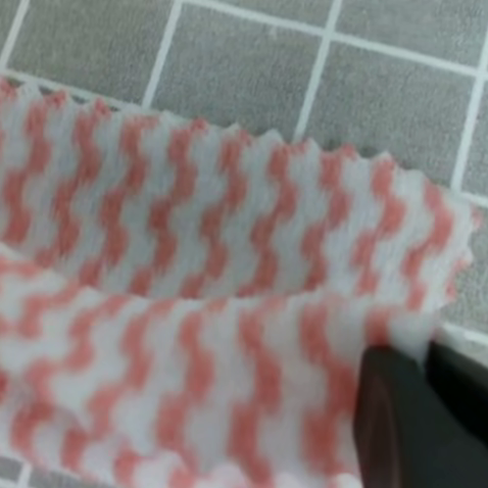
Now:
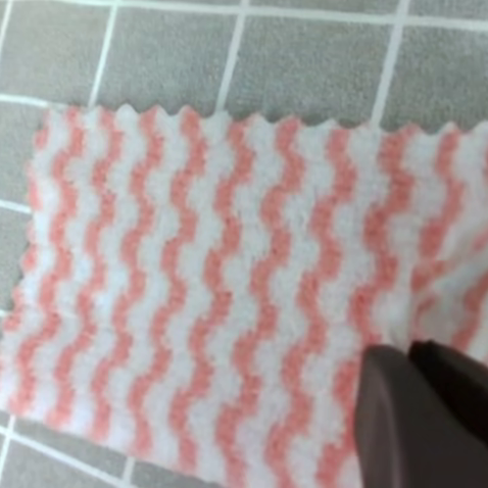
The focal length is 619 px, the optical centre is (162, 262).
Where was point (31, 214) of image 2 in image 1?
out of view
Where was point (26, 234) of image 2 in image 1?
out of view
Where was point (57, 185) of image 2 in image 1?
out of view
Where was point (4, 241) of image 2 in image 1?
out of view
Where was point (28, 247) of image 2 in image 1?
out of view
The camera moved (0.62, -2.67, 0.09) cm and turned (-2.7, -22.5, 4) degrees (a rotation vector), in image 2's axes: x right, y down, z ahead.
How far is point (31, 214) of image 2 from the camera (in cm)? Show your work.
In image 1: out of view, so can't triangulate
Depth ≈ 22.7 cm
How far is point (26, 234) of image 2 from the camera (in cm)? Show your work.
In image 1: out of view, so can't triangulate
Depth ≈ 22.7 cm
